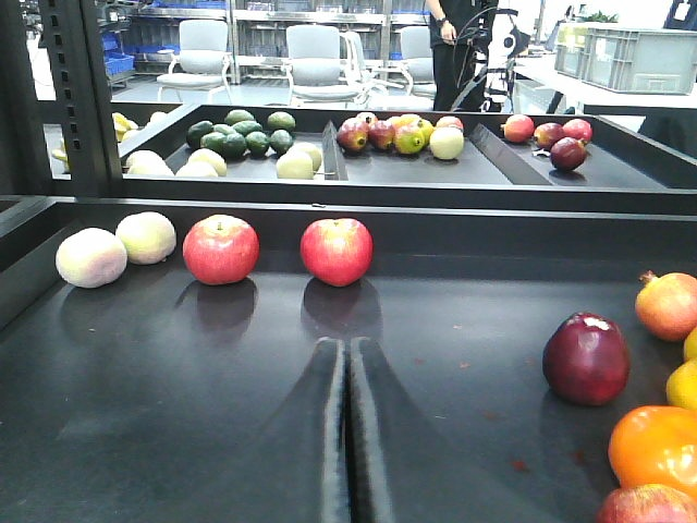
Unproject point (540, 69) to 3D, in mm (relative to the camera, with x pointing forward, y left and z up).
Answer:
(2788, -1016, 903)

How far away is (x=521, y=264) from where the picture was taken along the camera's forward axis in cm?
82.4

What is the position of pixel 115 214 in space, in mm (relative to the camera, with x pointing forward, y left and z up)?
(826, 347, 46)

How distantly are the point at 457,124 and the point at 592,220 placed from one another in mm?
730

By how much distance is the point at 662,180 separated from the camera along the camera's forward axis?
1.199 m

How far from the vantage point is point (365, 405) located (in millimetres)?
88

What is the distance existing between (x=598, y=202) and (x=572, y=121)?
62.4 centimetres

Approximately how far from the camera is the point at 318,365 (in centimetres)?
10.5

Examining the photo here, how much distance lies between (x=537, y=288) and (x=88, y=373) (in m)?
0.571

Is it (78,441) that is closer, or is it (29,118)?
(78,441)

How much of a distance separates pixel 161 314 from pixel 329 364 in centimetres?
60.7

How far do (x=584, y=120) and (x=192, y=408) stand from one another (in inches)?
56.64

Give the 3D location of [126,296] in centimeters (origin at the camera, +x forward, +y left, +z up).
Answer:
(70.0, 28.0, -6.8)

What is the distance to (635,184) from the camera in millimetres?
1202

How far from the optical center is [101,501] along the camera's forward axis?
0.413 m

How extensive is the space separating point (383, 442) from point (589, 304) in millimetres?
716

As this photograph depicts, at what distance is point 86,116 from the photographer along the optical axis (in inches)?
31.64

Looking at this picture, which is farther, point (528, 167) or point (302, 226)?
point (528, 167)

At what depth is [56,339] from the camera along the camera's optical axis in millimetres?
608

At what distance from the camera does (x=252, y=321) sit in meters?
0.654

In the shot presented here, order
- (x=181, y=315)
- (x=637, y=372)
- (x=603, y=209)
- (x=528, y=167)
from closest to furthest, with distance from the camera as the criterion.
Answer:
(x=637, y=372) → (x=181, y=315) → (x=603, y=209) → (x=528, y=167)

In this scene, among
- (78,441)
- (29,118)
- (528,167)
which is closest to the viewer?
(78,441)
